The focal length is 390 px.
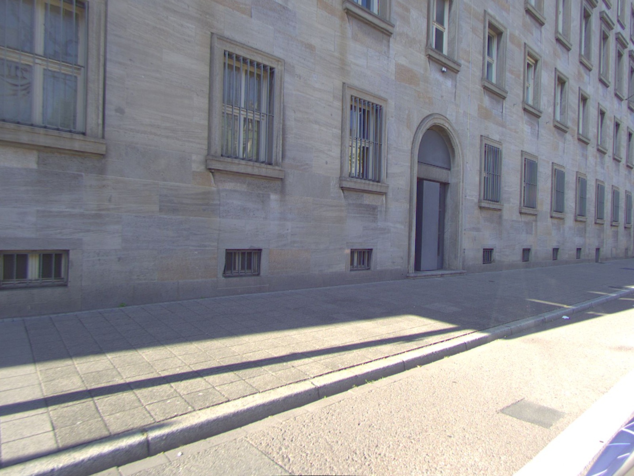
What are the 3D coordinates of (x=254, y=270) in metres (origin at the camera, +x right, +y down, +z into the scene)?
(-1.28, 0.65, 8.15)

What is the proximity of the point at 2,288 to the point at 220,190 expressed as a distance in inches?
139

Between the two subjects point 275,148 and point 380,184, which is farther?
point 380,184

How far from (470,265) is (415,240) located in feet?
10.7

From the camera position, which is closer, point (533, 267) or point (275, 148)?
point (275, 148)

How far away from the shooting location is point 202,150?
7104 mm

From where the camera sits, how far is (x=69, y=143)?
572 centimetres

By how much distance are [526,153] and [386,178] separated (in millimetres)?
8732

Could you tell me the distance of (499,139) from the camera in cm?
1426

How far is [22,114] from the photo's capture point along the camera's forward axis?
224 inches

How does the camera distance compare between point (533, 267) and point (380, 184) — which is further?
point (533, 267)

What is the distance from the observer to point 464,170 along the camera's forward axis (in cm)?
1282

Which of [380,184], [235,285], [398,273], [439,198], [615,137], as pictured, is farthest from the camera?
[615,137]

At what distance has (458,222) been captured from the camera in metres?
12.8

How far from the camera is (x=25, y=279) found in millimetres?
5673

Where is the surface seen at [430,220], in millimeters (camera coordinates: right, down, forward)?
(3500, -524, 12151)

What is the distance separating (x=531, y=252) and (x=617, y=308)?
28.3 feet

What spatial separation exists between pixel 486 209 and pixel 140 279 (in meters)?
11.6

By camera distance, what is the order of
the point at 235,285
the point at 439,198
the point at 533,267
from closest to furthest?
the point at 235,285 → the point at 439,198 → the point at 533,267

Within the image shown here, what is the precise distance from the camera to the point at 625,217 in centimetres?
2595

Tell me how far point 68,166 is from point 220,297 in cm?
315

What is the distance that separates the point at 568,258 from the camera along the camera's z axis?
19095mm

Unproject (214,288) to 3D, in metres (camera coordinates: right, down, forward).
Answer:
(-1.89, 0.91, 7.32)
